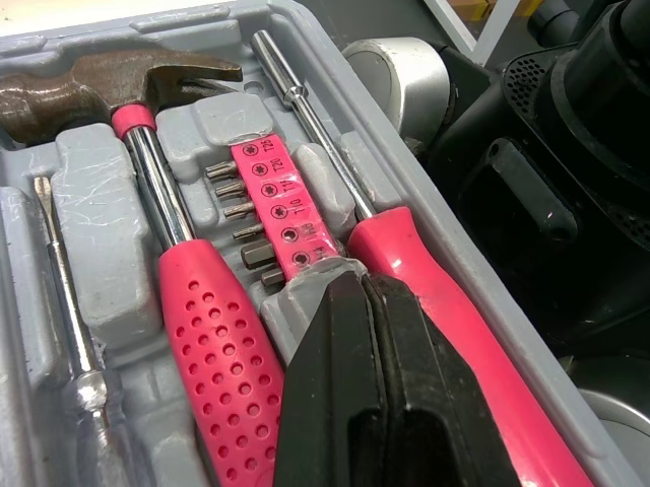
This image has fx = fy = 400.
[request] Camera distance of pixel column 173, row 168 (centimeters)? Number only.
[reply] 11.5
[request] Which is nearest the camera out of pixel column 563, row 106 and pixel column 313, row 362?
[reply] pixel column 313, row 362
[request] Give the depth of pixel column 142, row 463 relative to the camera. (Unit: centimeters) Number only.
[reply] 8.7
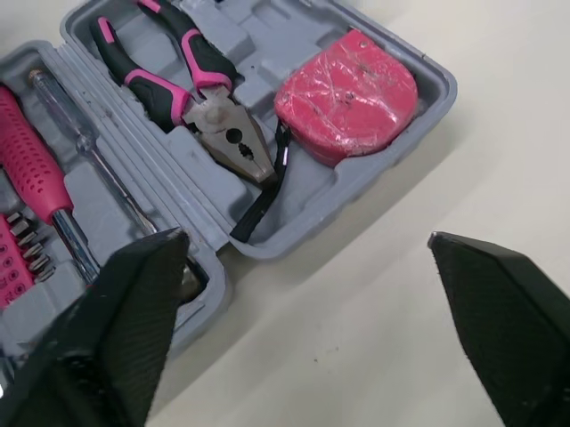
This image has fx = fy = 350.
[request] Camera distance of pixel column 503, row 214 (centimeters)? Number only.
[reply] 13.9
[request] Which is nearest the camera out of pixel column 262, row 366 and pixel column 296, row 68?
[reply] pixel column 262, row 366
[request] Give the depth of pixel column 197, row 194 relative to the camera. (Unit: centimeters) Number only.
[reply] 15.0
